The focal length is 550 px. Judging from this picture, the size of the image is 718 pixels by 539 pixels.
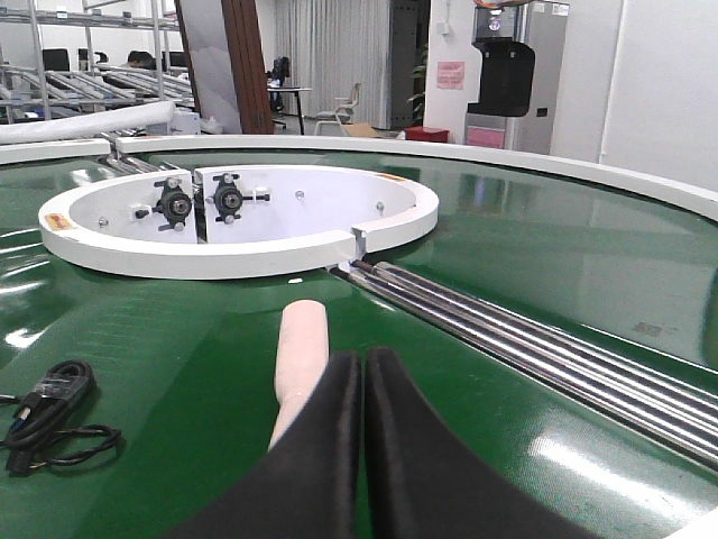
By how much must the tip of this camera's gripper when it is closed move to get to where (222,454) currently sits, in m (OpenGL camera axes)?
(-0.094, -0.110, -0.261)

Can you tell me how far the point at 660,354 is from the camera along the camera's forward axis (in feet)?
1.737

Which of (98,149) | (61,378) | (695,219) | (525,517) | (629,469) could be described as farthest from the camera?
(98,149)

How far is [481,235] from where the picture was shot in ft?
2.910

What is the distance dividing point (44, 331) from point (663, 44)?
344.2 centimetres

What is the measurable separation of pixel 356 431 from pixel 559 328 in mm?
530

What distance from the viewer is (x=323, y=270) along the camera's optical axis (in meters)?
0.719

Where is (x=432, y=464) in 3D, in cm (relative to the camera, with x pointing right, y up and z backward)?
(1.0, -2.8, -7.3)

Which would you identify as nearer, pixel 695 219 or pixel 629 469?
pixel 629 469

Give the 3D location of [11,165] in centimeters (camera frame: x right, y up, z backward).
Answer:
(-83.6, 20.4, -133.8)

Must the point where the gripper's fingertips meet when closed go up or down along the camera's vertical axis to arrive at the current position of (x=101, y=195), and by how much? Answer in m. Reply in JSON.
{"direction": "up", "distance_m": 0.124}

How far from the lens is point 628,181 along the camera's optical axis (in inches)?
48.00

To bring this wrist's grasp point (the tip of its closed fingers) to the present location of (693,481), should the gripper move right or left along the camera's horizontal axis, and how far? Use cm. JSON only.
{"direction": "right", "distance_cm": 22.0}

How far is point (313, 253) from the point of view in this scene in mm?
698

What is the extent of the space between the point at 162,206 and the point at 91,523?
2.681 ft

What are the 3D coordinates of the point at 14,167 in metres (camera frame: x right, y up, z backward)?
(-0.813, 0.194, -1.309)

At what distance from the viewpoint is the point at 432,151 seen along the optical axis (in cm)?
162.1

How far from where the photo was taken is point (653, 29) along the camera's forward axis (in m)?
3.107

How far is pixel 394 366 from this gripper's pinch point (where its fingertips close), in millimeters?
19

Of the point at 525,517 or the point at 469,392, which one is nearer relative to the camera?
the point at 525,517

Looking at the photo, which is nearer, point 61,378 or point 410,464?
point 410,464

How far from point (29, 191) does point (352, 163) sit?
76.6 cm

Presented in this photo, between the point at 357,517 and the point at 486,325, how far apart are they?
296 mm

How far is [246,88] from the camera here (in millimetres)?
2051

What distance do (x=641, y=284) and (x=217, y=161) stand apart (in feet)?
3.683

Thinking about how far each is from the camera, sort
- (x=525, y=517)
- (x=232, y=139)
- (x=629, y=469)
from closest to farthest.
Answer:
(x=525, y=517)
(x=629, y=469)
(x=232, y=139)

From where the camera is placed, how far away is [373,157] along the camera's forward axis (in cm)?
161.3
